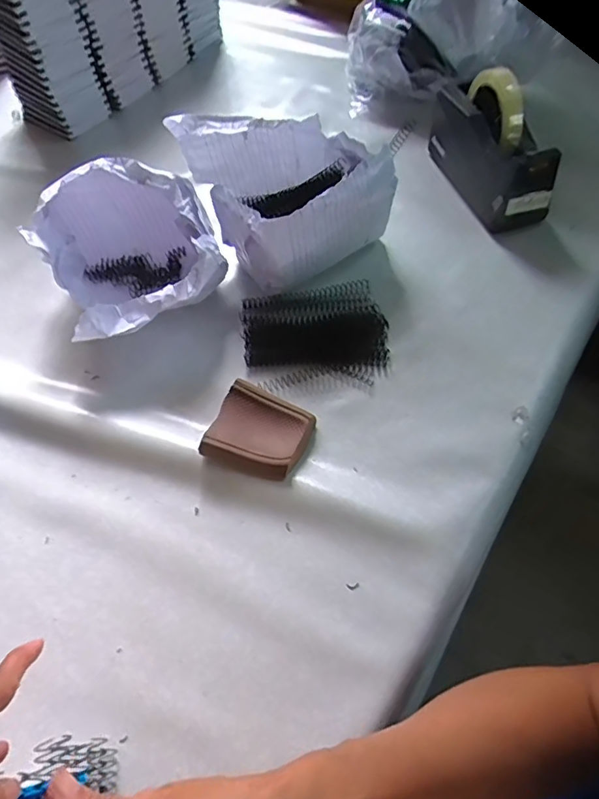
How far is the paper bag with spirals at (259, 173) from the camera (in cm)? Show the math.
Edges: (187, 167), (395, 167)
Real size ≈ 24.5 cm
Size in pixels = 395 - 187 = 208 px
Focal length ≈ 480 px
Distance = focal length · real size / size in pixels = 480 · 24.5 / 208 = 56.5 cm
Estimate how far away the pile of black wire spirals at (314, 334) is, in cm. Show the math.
Edges: (241, 334), (387, 334)
Real size ≈ 16.1 cm
Size in pixels = 387 - 241 = 146 px
Distance = focal length · real size / size in pixels = 480 · 16.1 / 146 = 52.9 cm
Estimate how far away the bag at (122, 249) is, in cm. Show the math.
Edges: (53, 277), (201, 202)
Real size ≈ 18.7 cm
Size in pixels = √((201 - 53)² + (277 - 202)²) = 166 px
Distance = focal length · real size / size in pixels = 480 · 18.7 / 166 = 54.1 cm
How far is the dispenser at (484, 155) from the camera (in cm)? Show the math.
Edges: (450, 82), (536, 223)
Real size ≈ 20.5 cm
Size in pixels = √((536 - 450)² + (223 - 82)²) = 165 px
Distance = focal length · real size / size in pixels = 480 · 20.5 / 165 = 59.6 cm
